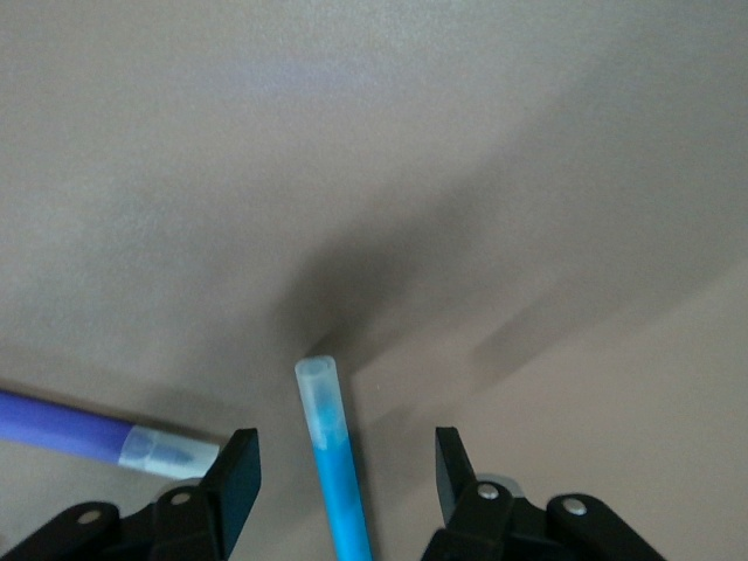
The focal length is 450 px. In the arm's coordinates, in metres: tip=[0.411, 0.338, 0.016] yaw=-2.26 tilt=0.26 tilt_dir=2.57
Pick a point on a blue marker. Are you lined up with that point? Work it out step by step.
Blue marker: at (316, 373)
Going straight down, the gripper lands at: (347, 411)
Error right in the image ≈ -0.012 m
Error up in the image ≈ 0.019 m
Image right, in the arm's axes = (cos(yaw), sin(yaw)) = (cos(-2.26), sin(-2.26)) = (-0.636, -0.772)
Image up, in the arm's axes = (-sin(yaw), cos(yaw)) = (0.772, -0.636)
Move = error right · image right + error up · image up = -0.012 · (-0.636, -0.772) + 0.019 · (0.772, -0.636) = (0.022, -0.003) m
Target = tip + move = (0.411, 0.338) + (0.022, -0.003) = (0.433, 0.335) m
Distance to move = √(0.022² + (-0.003)²) = 0.022 m
Lined up (within 0.02 m)? 0.022 ≥ 0.02, so no
